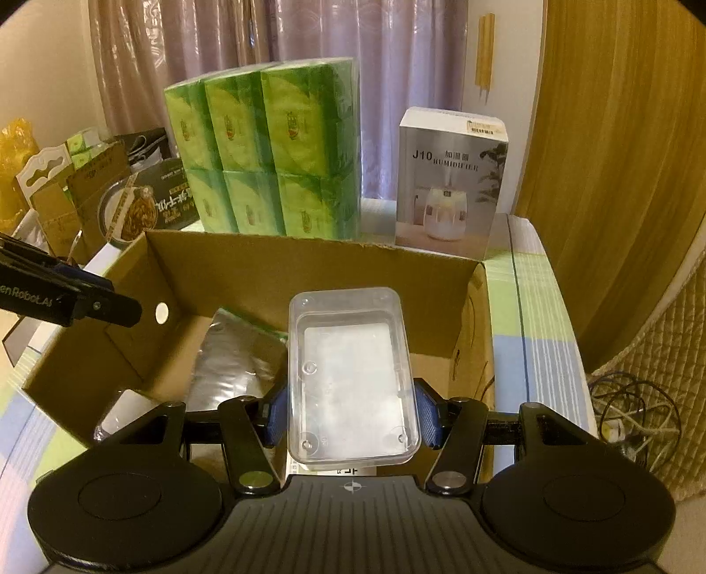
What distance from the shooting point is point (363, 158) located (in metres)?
1.33

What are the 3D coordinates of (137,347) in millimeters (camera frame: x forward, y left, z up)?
(300, 233, -46)

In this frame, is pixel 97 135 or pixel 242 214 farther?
pixel 97 135

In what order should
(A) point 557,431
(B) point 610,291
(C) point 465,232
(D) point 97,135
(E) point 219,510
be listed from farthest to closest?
(D) point 97,135
(B) point 610,291
(C) point 465,232
(A) point 557,431
(E) point 219,510

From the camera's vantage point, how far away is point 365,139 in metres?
1.26

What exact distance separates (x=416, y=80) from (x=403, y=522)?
53.13 inches

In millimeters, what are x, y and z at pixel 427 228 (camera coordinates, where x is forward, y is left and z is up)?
(436, -103, 103)

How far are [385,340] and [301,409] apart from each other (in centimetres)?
4.6

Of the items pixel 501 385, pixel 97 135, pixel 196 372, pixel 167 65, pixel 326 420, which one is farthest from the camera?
pixel 167 65

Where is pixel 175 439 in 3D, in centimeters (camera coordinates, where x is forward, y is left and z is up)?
(6.4, 4.1, -3.1)

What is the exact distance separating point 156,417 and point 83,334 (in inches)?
9.78

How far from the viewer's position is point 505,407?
0.29 metres

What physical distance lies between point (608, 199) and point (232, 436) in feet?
2.22

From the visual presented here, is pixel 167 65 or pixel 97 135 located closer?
pixel 97 135

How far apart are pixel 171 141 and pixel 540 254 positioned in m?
1.63

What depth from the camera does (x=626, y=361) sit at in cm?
59.0

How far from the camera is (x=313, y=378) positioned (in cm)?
13.2

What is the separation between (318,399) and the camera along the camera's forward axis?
126 mm

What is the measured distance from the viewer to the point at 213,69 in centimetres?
106.3

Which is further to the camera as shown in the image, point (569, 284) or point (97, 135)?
point (97, 135)

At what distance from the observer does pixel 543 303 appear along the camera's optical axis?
0.39 metres

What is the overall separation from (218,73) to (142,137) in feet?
4.03

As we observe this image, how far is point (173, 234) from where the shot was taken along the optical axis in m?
0.29
